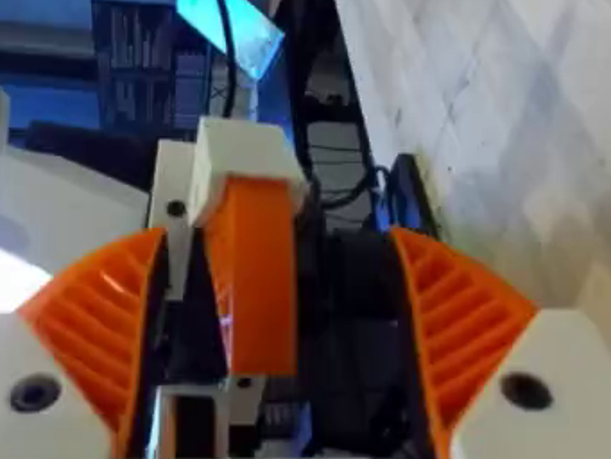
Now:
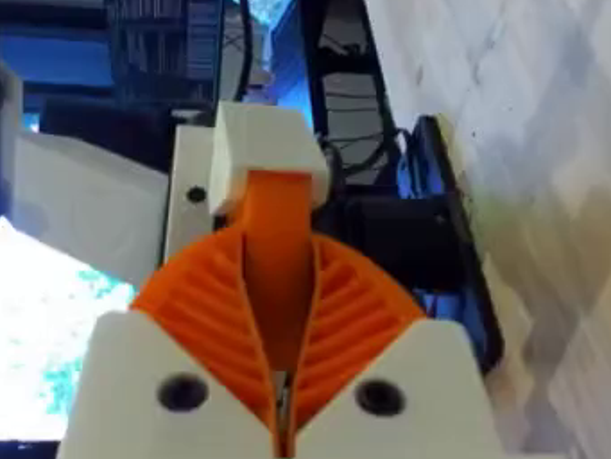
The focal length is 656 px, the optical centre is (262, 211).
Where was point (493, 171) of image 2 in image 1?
[468, 204]
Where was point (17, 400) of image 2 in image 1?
out of view
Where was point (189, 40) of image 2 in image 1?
[177, 90]
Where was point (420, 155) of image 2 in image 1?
[398, 191]
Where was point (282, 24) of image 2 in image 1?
[268, 73]
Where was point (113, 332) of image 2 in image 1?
moved
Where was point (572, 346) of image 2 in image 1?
hidden
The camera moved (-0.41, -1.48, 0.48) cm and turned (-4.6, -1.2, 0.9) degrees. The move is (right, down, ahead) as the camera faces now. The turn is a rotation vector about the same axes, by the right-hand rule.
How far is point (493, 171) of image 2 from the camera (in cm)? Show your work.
Same point in image 1: (468, 204)
Lens distortion: small
With the camera's turn undone = (468, 204) rotated by (4.6, 1.2, -0.9) degrees = (484, 148)
Parallax in y = 148 - 171 = -23 px
Pixels from centre = 148 - 211 = -63 px
Depth = (focal length × move down - pixels from centre × move ahead) / parallax = (656 × (-1.48) - (-63) × 0.48) / (-23) = (-970.88 - (-30.24)) / (-23) = -940.64 / (-23) = 40.9 cm
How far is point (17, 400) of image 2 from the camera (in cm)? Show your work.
Same point in image 1: out of view, so can't triangulate
Depth by eye ≈ 271.8 cm
